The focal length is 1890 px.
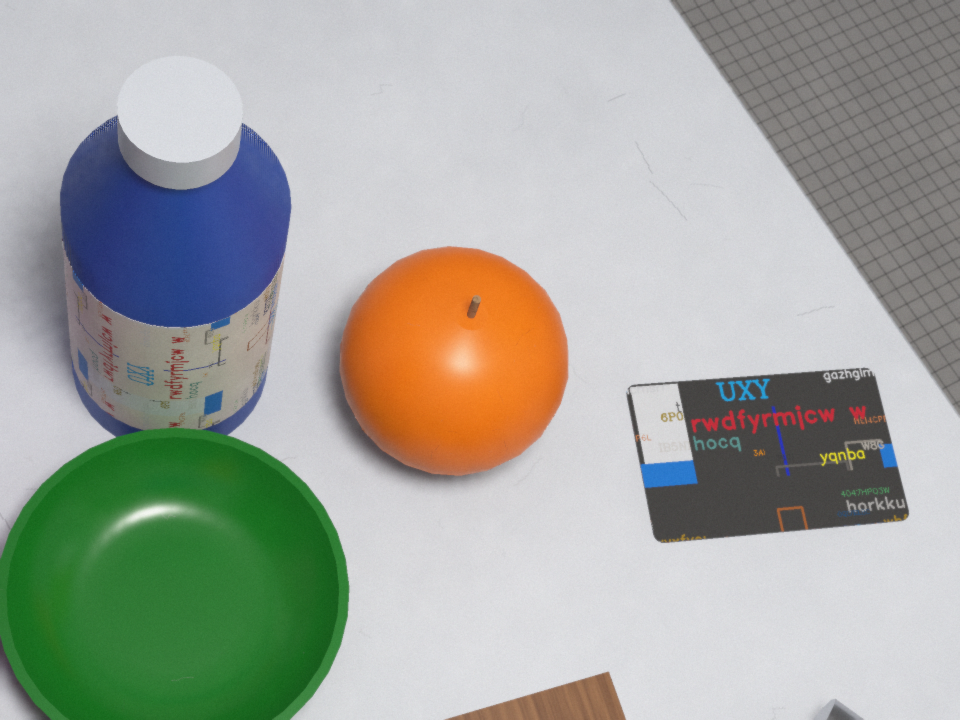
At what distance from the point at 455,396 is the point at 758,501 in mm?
120

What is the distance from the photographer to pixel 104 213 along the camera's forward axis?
0.477 metres

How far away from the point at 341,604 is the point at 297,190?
5.87 inches

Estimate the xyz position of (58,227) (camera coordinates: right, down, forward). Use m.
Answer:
(-0.134, -0.042, 0.603)

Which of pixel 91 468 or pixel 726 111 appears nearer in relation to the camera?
pixel 91 468

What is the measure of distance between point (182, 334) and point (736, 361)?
0.667 feet

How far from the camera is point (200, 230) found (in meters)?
0.474

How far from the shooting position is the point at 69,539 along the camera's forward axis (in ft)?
1.815

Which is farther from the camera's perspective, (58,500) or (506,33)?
(506,33)

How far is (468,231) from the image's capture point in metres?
0.627

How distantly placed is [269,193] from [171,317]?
0.041 meters

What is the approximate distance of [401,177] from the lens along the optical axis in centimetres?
63.1

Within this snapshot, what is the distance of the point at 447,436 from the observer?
0.544m

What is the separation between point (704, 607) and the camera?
23.04 inches

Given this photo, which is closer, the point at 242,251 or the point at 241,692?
the point at 242,251

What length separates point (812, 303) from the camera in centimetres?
63.7

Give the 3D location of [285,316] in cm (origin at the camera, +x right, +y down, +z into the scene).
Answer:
(-6.2, -1.4, 60.3)
